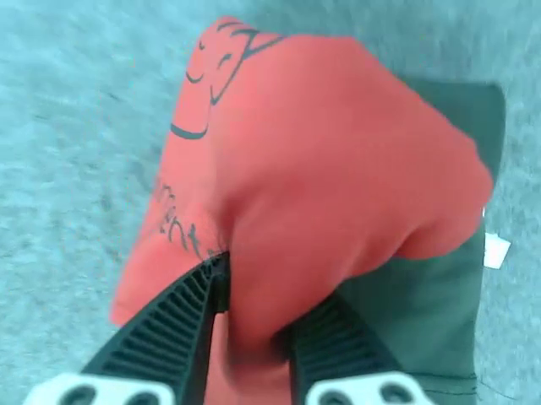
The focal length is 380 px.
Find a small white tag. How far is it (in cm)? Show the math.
Location: (498, 250)
Edge pixels: (496, 269), (498, 237)
Apparent size = sqrt((498 - 496)**2 + (269 - 237)**2) = 32 px
True size ~ 2.3 cm
Depth = focal length * true size / apparent size = 380 * 2.3 / 32 = 27.3 cm
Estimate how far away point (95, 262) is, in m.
0.260
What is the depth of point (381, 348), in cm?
8.9
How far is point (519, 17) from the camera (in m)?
0.253
